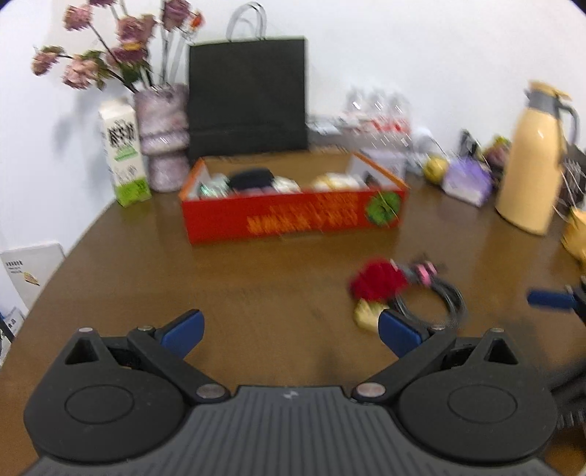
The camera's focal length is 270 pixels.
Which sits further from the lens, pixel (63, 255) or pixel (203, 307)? pixel (63, 255)
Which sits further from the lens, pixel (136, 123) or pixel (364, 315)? pixel (136, 123)
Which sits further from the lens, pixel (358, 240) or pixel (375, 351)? pixel (358, 240)
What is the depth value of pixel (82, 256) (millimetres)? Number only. 350
